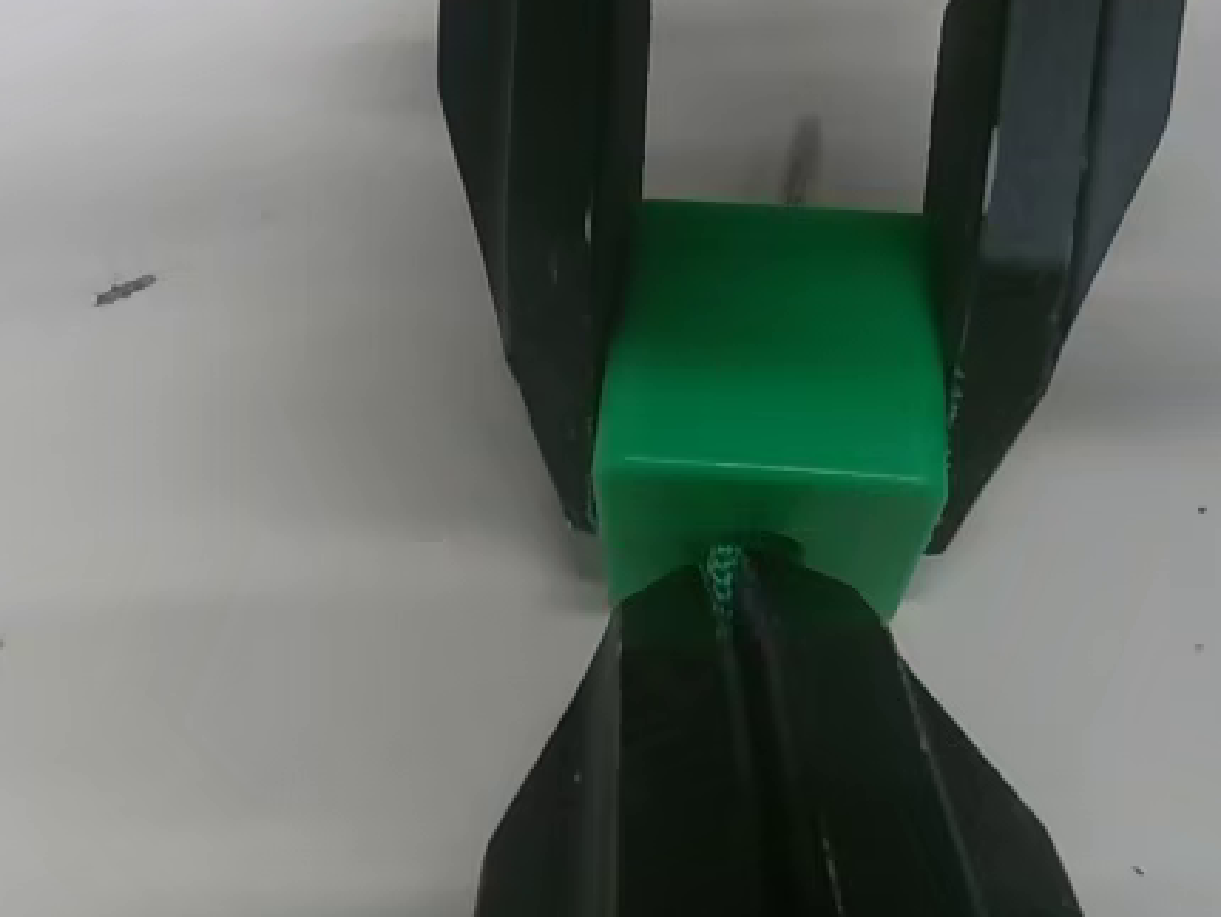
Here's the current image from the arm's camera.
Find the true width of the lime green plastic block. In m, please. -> ~0.027 meters
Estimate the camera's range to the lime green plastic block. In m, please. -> ~0.088 meters
